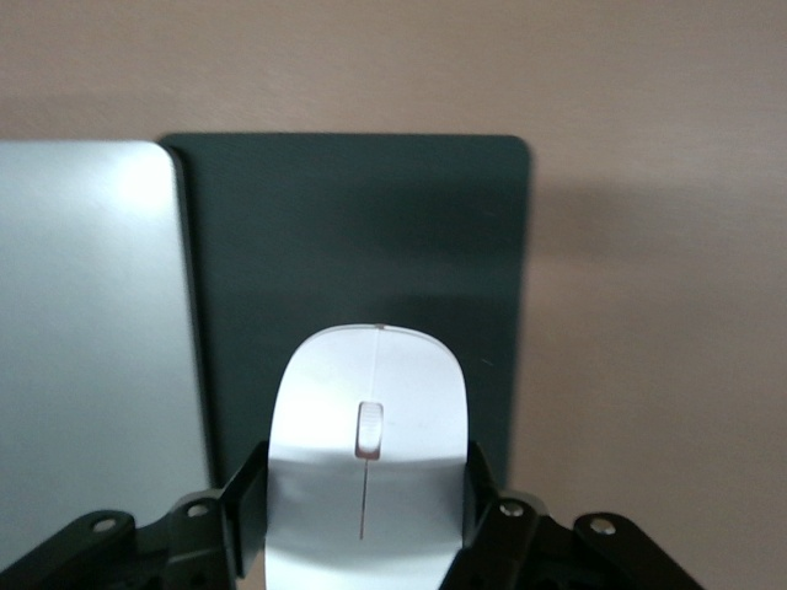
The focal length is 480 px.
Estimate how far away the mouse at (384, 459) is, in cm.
13.4
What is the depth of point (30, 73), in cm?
19.5
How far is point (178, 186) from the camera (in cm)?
19.5
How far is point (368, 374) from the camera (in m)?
0.135
